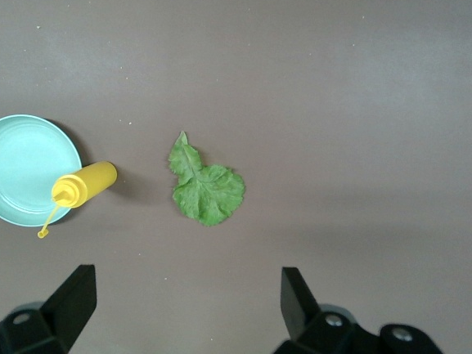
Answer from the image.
If the green lettuce leaf were mistakenly moved to exactly where the yellow squeeze bottle near (73, 190) is, would it shift to the left or right?
=> left
Which way should a wrist camera swing, right or left, to re-center its view from the yellow squeeze bottle near (73, 190) to the green lettuce leaf?
=> right
